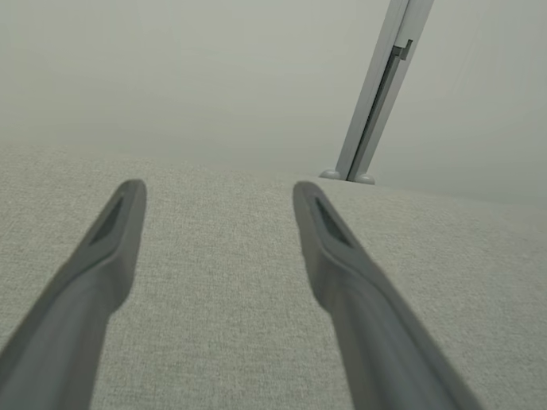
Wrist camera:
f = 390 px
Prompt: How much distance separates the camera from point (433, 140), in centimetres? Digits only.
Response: 77

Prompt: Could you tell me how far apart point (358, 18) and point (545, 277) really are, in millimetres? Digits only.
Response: 468

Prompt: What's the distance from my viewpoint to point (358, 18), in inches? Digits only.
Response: 25

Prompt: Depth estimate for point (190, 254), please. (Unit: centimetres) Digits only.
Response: 29

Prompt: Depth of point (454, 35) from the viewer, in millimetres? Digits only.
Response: 665

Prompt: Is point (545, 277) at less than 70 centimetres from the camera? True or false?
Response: True.

